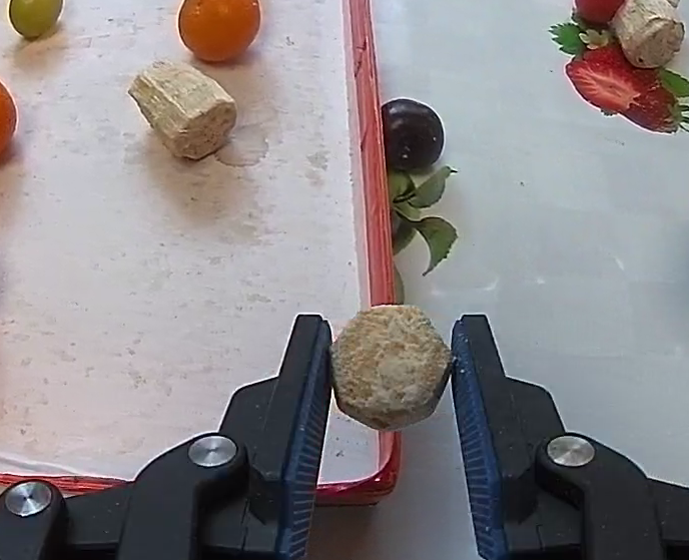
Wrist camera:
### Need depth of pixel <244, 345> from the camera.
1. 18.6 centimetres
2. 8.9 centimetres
1

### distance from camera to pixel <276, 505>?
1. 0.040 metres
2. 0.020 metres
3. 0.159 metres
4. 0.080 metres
4

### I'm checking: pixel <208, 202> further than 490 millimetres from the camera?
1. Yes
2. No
2

